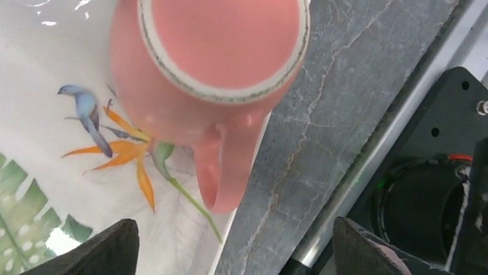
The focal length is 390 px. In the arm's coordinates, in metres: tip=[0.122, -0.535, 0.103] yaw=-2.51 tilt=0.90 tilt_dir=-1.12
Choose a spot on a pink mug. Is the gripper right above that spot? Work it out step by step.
Pink mug: at (210, 30)
Where the gripper would land: (211, 214)
Error right in the picture ≈ -0.012 m
Error up in the picture ≈ 0.066 m
Picture right, in the arm's axes = (cos(yaw), sin(yaw)) = (cos(-2.51), sin(-2.51)) = (-0.807, -0.590)
Picture up, in the arm's axes = (-sin(yaw), cos(yaw)) = (0.590, -0.807)
Move = error right × picture right + error up × picture up = -0.012 × (-0.807, -0.590) + 0.066 × (0.590, -0.807) = (0.049, -0.046) m
Target = tip + move = (0.122, -0.535) + (0.049, -0.046) = (0.171, -0.581) m
Length of the move = √(0.049² + (-0.046)²) = 0.067 m
Lined up (within 0.02 m)? 0.067 ≥ 0.02, so no
